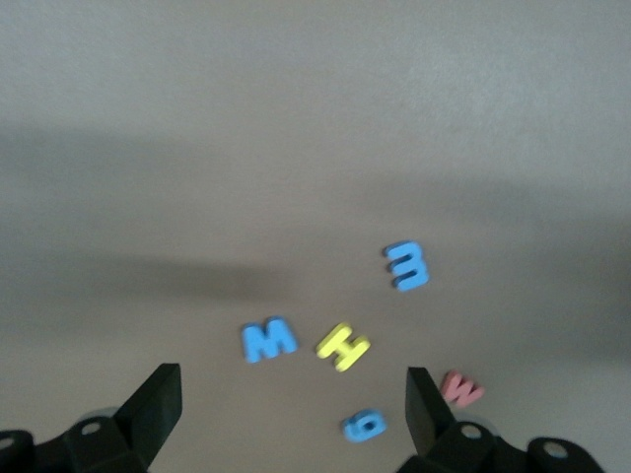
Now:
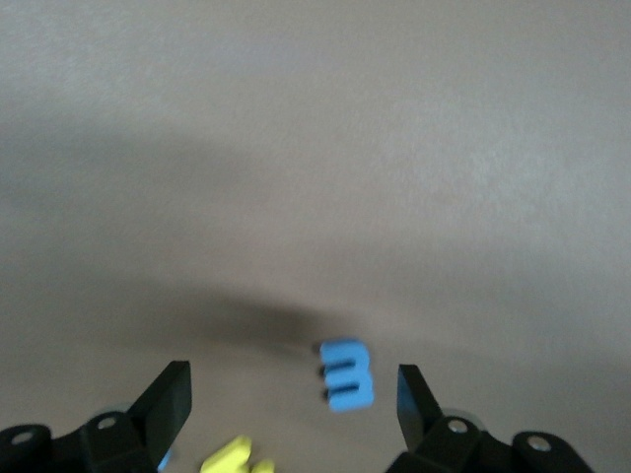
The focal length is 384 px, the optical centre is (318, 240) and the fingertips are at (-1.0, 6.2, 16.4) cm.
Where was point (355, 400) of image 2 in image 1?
[416, 282]
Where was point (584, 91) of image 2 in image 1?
[545, 32]
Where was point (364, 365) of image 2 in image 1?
[418, 256]
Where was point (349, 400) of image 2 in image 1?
[411, 282]
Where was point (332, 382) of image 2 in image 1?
[398, 271]
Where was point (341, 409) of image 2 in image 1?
[406, 289]
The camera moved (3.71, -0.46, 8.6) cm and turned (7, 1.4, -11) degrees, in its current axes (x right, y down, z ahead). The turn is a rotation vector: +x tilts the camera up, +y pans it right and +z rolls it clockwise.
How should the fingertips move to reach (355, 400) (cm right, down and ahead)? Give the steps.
Match in image 1: (416, 282)
Lens distortion: small
With the camera's turn undone = (416, 282) rotated by (-7, -1.4, 11) degrees = (394, 347)
Disparity in y = 347 - 400 = -53 px
Pixels from centre = 347 - 240 = 107 px
Depth = (focal length * move down - pixels from centre * move ahead) / disparity = (384 * (-0.46) - 107 * 8.6) / (-53) = (-176.64 - 920.2) / (-53) = -1096.84 / (-53) = 20.7 cm
Right of the camera = (x - centre x) * depth / focal length = (355 - 318) * 20.7 / 384 = 2.0 cm
Down from the camera = (y - centre y) * depth / focal length = (400 - 240) * 20.7 / 384 = 8.6 cm
Offset = (right, down, depth) - fingertips = (2.0, 8.6, 20.7) - (-1.0, 6.2, 16.4) = (3.0, 2.4, 4.3) cm
Between the fingers? no
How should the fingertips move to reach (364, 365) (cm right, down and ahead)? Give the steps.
Match in image 1: (418, 256)
Lens distortion: small
With the camera's turn undone = (418, 256) rotated by (-7, -1.4, 11) degrees = (400, 321)
Disparity in y = 321 - 365 = -44 px
Pixels from centre = 321 - 240 = 81 px
Depth = (focal length * move down - pixels from centre * move ahead) / disparity = (384 * (-0.46) - 81 * 8.6) / (-44) = (-176.64 - 696.6) / (-44) = -873.24 / (-44) = 19.8 cm
Right of the camera = (x - centre x) * depth / focal length = (364 - 318) * 19.8 / 384 = 2.4 cm
Down from the camera = (y - centre y) * depth / focal length = (365 - 240) * 19.8 / 384 = 6.4 cm
Offset = (right, down, depth) - fingertips = (2.4, 6.4, 19.8) - (-1.0, 6.2, 16.4) = (3.4, 0.2, 3.4) cm
Between the fingers? no
